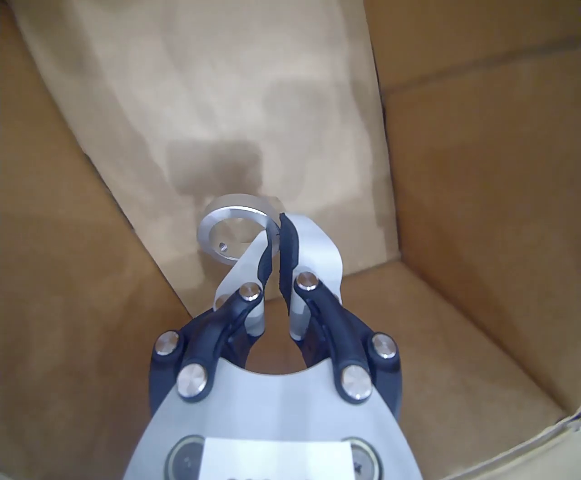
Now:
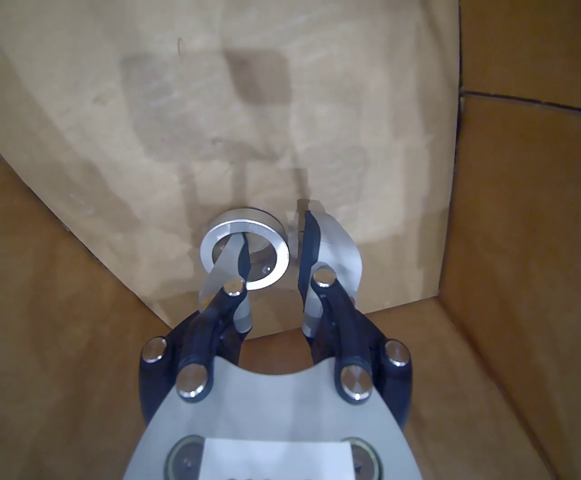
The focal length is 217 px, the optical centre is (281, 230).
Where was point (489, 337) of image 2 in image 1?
[437, 265]
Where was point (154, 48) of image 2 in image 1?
[196, 67]
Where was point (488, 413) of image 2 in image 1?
[449, 325]
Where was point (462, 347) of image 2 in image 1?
[423, 287]
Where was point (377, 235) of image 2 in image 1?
[342, 197]
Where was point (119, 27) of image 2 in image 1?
[176, 54]
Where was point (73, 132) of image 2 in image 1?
[134, 117]
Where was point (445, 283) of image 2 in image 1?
[403, 241]
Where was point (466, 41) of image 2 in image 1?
[375, 62]
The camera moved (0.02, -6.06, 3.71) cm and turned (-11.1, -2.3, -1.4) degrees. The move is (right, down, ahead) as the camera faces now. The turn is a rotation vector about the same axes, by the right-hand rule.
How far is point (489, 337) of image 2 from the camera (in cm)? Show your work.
Match in image 1: (437, 265)
Lens distortion: too large to triangulate
Estimated depth ≈ 11.0 cm
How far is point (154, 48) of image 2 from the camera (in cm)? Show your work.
Match in image 1: (196, 67)
Lens distortion: too large to triangulate
Estimated depth ≈ 7.4 cm
